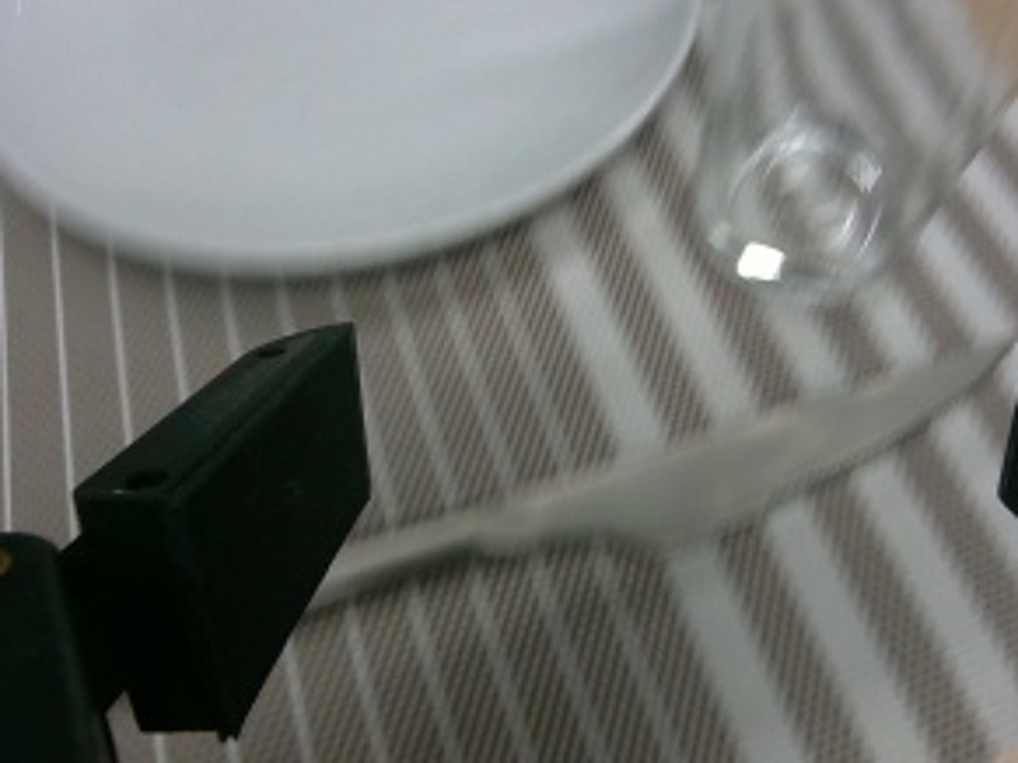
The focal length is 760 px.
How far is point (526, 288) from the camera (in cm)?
18.6
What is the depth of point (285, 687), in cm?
14.6
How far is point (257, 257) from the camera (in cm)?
17.0
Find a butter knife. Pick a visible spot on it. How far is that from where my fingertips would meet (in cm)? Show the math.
Where the fingertips would meet: pixel (680, 393), depth ~ 11.4 cm
Butter knife: pixel (662, 481), depth ~ 16.0 cm
Ahead = object depth - fingertip depth = 16.0 - 11.4 = 4.6 cm
Right of the fingertips ~ 0.0 cm
Down from the fingertips ~ 2.1 cm
Distance = sqrt(ahead**2 + right**2 + down**2) = sqrt(4.6**2 + 0.0**2 + 2.1**2) = 5.1 cm
